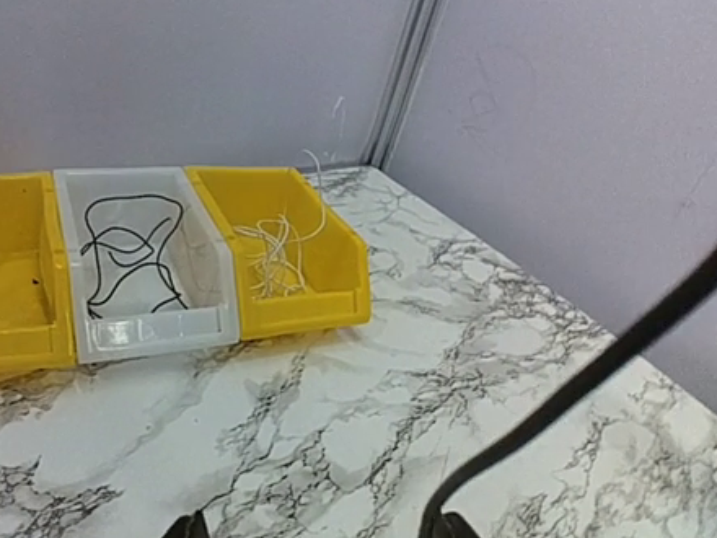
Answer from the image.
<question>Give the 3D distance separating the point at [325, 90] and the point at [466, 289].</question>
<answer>0.333 m.</answer>
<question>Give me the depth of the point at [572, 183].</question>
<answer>0.680 m.</answer>
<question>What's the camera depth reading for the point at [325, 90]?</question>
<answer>0.723 m.</answer>
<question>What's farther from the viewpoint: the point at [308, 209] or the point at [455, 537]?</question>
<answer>The point at [308, 209].</answer>
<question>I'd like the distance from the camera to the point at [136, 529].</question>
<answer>0.276 m.</answer>
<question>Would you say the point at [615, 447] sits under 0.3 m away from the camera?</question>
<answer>No.</answer>
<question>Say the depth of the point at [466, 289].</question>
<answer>0.611 m.</answer>
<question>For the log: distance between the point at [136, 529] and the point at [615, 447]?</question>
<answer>0.407 m.</answer>
